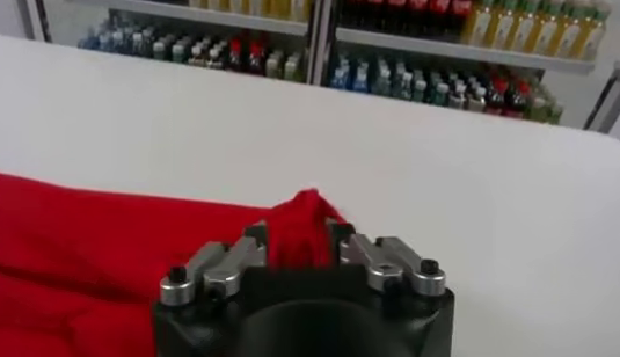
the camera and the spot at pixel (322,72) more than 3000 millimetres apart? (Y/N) N
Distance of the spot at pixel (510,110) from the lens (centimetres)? approximately 142.1 centimetres
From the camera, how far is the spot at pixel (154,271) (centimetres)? approximately 26.8 centimetres
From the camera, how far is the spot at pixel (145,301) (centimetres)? approximately 25.7 centimetres
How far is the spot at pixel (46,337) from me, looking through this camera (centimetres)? approximately 22.9 centimetres
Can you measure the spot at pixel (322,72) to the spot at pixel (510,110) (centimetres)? approximately 71.4 centimetres
